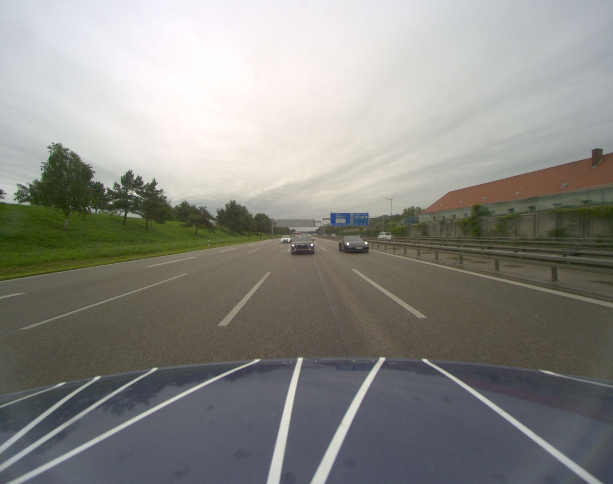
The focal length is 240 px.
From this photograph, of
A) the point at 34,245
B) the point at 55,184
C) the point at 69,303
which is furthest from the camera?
the point at 55,184

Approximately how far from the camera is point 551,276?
8243 millimetres

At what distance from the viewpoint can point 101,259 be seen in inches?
746

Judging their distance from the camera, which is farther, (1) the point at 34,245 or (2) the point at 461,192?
(2) the point at 461,192

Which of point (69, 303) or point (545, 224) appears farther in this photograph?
point (545, 224)

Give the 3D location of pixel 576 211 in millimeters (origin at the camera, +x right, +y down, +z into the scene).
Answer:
(27354, -3092, 25258)

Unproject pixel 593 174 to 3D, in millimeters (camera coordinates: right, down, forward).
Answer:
(37705, -8931, 32666)

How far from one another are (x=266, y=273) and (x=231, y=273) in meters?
1.70

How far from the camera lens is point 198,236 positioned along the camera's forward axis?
2110 inches

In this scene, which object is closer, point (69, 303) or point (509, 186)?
point (69, 303)

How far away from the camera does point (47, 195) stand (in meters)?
24.7

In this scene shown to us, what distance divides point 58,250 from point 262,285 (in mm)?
22087

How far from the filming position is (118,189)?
3727 cm

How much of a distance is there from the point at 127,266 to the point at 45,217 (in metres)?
23.2

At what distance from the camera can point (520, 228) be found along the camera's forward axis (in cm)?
3220

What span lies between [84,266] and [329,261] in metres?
16.7

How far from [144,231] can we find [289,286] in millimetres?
41958

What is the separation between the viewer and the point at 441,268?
10323 millimetres

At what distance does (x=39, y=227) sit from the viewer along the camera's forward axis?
24.3 meters

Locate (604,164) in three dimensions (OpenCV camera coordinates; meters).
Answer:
(38.97, -10.17, 32.58)

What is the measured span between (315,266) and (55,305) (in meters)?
9.16

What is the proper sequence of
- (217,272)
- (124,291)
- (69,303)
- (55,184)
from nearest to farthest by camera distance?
(69,303)
(124,291)
(217,272)
(55,184)

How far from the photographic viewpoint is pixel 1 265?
1291 centimetres
